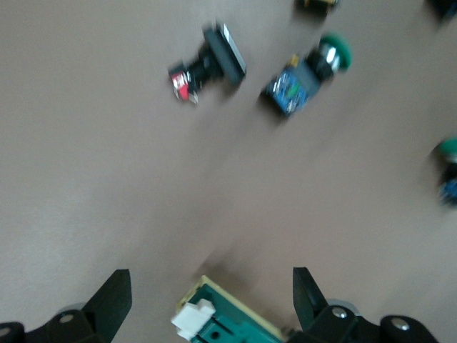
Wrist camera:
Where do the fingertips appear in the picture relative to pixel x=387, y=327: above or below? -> Above.
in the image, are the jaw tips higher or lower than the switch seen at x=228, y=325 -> Higher.
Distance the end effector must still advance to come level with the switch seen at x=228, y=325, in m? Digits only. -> 0.080
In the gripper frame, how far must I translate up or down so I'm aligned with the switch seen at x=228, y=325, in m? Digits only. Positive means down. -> 0.091
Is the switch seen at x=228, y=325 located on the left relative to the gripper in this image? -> No.
